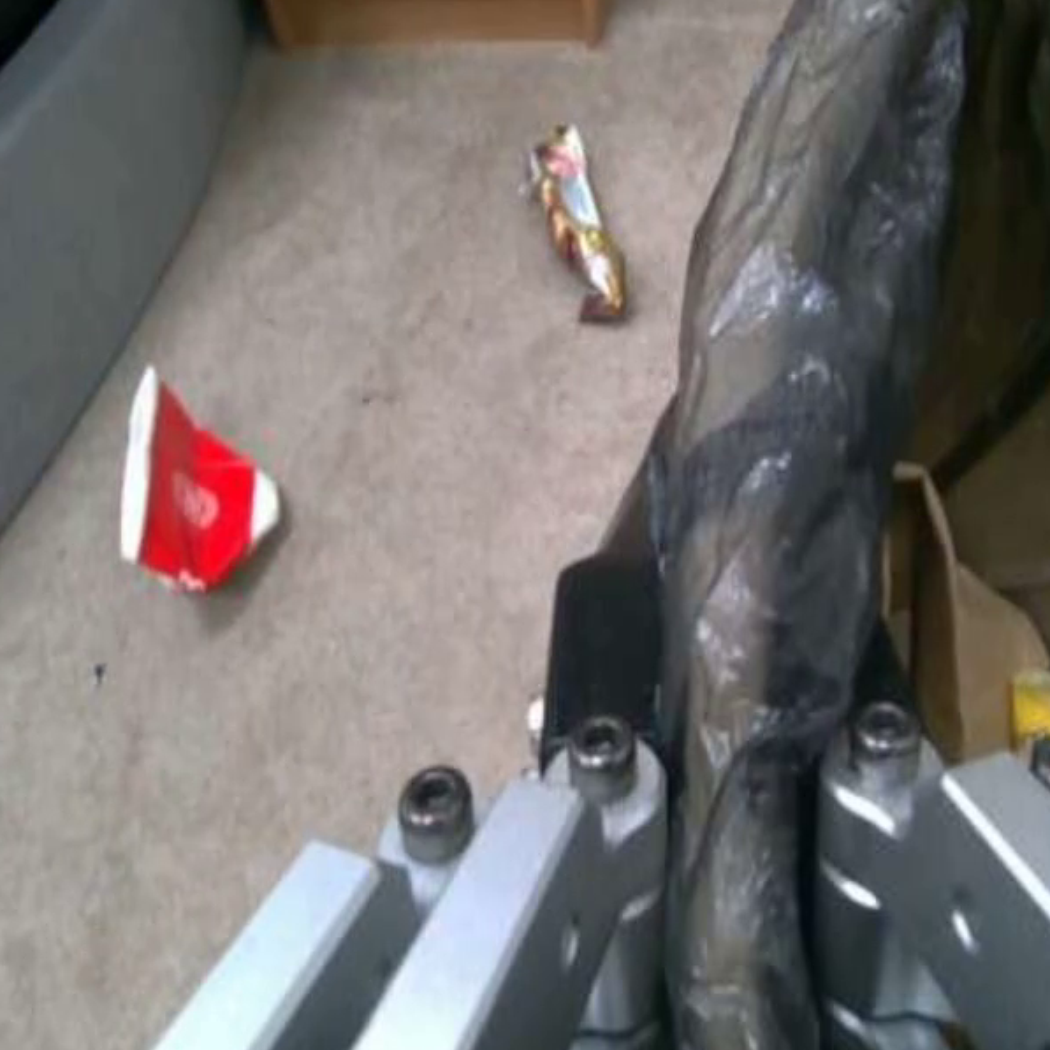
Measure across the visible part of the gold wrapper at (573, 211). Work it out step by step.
Physical size: about 18.2 cm
Edge pixels: (549, 139), (611, 322)
Size in the image = sqrt((611 - 549)^2 + (322 - 139)^2) = 193 px
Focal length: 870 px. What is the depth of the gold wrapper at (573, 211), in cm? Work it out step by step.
Depth = focal length * physical size / size in the image = 870 * 18.2 / 193 = 82.0 cm
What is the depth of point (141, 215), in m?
0.797
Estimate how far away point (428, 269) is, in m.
0.815
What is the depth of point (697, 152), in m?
0.875
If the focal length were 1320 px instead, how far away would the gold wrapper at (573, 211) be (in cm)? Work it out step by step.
Depth = focal length * physical size / size in the image = 1320 * 18.2 / 193 = 124.5 cm
